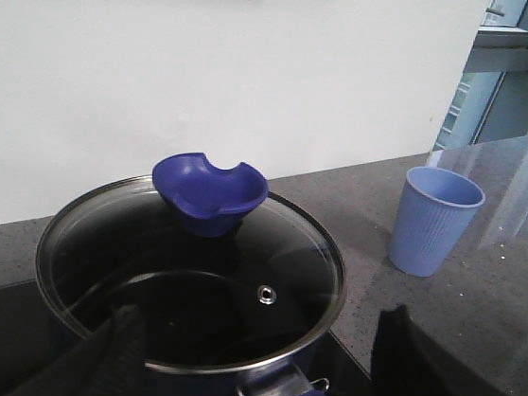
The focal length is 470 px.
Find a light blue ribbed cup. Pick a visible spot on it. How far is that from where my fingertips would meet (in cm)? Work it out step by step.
Where the fingertips would meet: at (262, 341), depth ≈ 11.6 cm
Light blue ribbed cup: at (434, 234), depth ≈ 48.8 cm
Ahead = object depth − fingertip depth = 48.8 − 11.6 = 37.2 cm
Right of the fingertips ≈ 17.9 cm
Down from the fingertips ≈ -0.6 cm
Distance = √(ahead² + right² + down²) = √(37.2² + 17.9² + (-0.6)²) = 41.3 cm
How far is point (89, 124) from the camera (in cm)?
46.2
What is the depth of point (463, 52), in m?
0.724
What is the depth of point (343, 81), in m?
0.623
